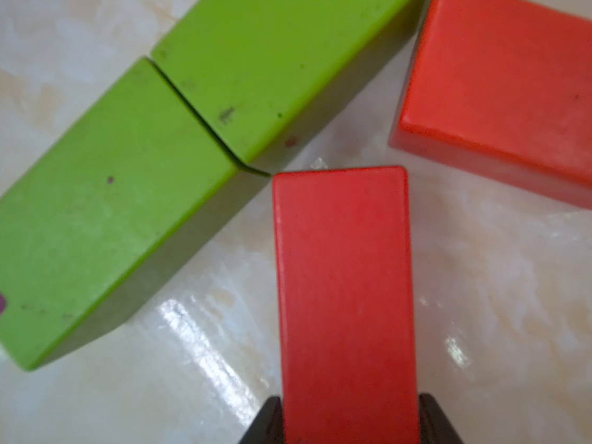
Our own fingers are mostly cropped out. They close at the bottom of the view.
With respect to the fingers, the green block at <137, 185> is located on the left.
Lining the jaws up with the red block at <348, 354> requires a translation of 0.0 cm to the right and 3.0 cm up.
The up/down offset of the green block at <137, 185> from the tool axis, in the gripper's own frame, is 6.1 cm up.
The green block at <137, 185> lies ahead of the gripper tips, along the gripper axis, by 0.5 cm.
